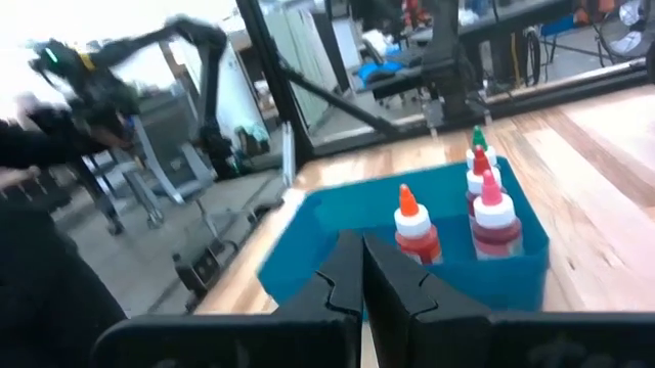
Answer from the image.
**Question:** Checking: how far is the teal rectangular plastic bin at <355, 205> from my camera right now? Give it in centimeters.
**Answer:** 45.7 cm.

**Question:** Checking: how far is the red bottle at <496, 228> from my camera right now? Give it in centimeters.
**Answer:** 24.5 cm.

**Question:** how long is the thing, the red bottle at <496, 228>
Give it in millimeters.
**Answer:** 61 mm.

